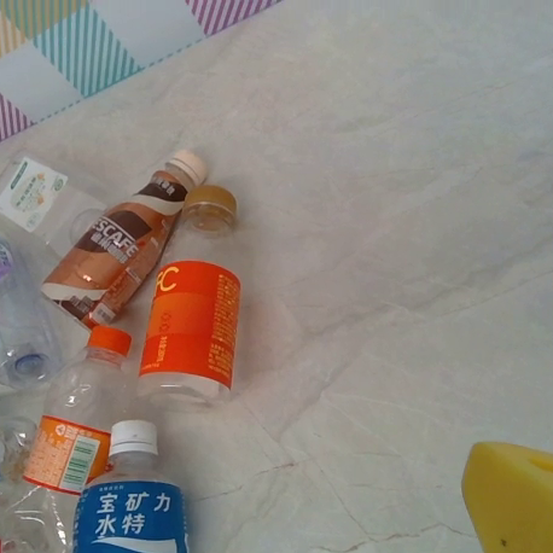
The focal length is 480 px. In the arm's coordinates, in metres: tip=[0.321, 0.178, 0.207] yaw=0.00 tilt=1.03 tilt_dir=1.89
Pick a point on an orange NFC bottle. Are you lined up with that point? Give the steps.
Orange NFC bottle: at (192, 320)
Where the gripper would land, going straight down: (398, 513)
Error right in the picture ≈ -0.091 m
Error up in the picture ≈ 0.107 m
Picture right, in the arm's axes = (cos(yaw), sin(yaw)) = (cos(0.00), sin(0.00)) = (1.000, 0.000)
Picture up, in the arm's axes = (-sin(yaw), cos(yaw)) = (0.000, 1.000)
Move = error right × picture right + error up × picture up = -0.091 × (1.000, 0.000) + 0.107 × (0.000, 1.000) = (-0.091, 0.107) m
New position = tip + move = (0.321, 0.178) + (-0.091, 0.107) = (0.230, 0.285) m
Length of the move = √((-0.091)² + 0.107²) = 0.140 m
Lined up (within 0.02 m)? 0.140 ≥ 0.02, so no
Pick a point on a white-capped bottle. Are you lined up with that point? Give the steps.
White-capped bottle: at (131, 513)
Where the gripper would land, going straight down: (398, 513)
Error right in the picture ≈ -0.131 m
Error up in the picture ≈ 0.002 m
Picture right, in the arm's axes = (cos(yaw), sin(yaw)) = (cos(0.00), sin(0.00)) = (1.000, 0.000)
Picture up, in the arm's axes = (-sin(yaw), cos(yaw)) = (0.000, 1.000)
Move = error right × picture right + error up × picture up = -0.131 × (1.000, 0.000) + 0.002 × (0.000, 1.000) = (-0.131, 0.002) m
New position = tip + move = (0.321, 0.178) + (-0.131, 0.002) = (0.190, 0.180) m
Length of the move = √((-0.131)² + 0.002²) = 0.131 m
Lined up (within 0.02 m)? 0.131 ≥ 0.02, so no
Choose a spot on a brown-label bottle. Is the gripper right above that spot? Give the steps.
Brown-label bottle: at (112, 260)
Where the gripper would land, going straight down: (398, 513)
Error right in the picture ≈ -0.164 m
Error up in the picture ≈ 0.175 m
Picture right, in the arm's axes = (cos(yaw), sin(yaw)) = (cos(0.00), sin(0.00)) = (1.000, 0.000)
Picture up, in the arm's axes = (-sin(yaw), cos(yaw)) = (0.000, 1.000)
Move = error right × picture right + error up × picture up = -0.164 × (1.000, 0.000) + 0.175 × (0.000, 1.000) = (-0.164, 0.175) m
New position = tip + move = (0.321, 0.178) + (-0.164, 0.175) = (0.157, 0.353) m
Length of the move = √((-0.164)² + 0.175²) = 0.240 m
Lined up (within 0.02 m)? 0.240 ≥ 0.02, so no
